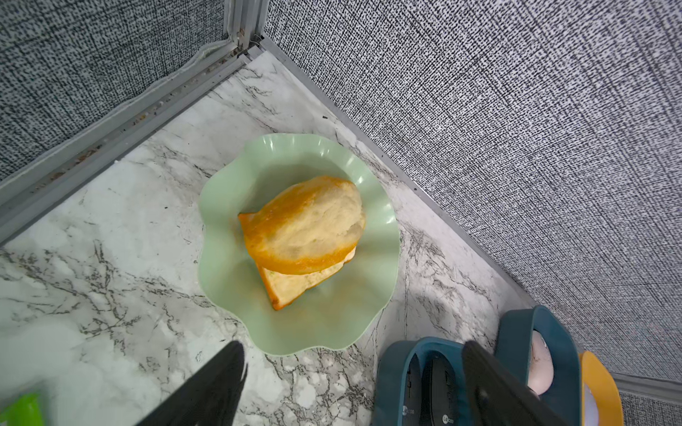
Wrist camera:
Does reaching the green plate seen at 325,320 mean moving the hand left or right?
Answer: left
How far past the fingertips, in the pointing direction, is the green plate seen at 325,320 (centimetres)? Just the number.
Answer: 12.4
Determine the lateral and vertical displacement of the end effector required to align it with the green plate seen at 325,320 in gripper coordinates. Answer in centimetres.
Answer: 2.5 left / 12.6 down
